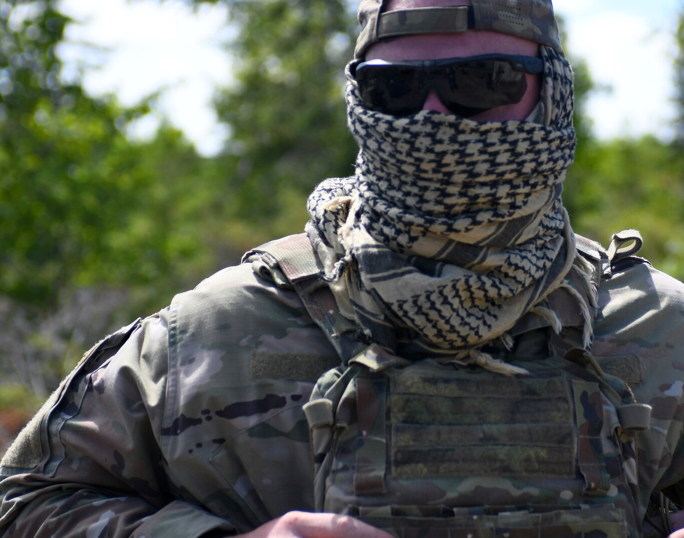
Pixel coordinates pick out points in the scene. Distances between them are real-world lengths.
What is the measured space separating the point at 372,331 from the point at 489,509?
371 mm

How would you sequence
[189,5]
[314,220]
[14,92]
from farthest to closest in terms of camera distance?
1. [189,5]
2. [14,92]
3. [314,220]

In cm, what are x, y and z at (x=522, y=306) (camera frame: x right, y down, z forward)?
(33, 7, 168)

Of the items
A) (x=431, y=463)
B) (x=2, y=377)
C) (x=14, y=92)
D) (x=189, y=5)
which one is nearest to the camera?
(x=431, y=463)

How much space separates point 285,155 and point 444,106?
16958mm

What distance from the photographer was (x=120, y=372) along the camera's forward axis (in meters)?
1.74

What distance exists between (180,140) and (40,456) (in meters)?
18.1

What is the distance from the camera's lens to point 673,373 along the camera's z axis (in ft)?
5.79

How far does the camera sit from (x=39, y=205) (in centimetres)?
980

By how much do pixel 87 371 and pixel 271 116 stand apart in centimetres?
1601

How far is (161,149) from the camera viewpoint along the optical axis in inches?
892

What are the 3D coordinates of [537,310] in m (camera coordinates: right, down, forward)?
(0.37, 0.08, 1.73)

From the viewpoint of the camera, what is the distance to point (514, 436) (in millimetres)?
1610

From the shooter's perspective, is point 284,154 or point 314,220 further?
point 284,154

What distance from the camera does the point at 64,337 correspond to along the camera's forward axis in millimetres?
8479

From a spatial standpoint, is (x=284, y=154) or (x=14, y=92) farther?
(x=284, y=154)

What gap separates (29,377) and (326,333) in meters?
5.19

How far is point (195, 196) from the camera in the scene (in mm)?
22101

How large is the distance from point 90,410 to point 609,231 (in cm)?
2161

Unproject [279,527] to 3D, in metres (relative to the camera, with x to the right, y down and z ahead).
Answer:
(-0.10, 0.43, 1.52)

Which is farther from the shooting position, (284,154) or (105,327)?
(284,154)

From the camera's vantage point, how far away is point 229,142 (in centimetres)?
1958

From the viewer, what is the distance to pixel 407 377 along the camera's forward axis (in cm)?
162
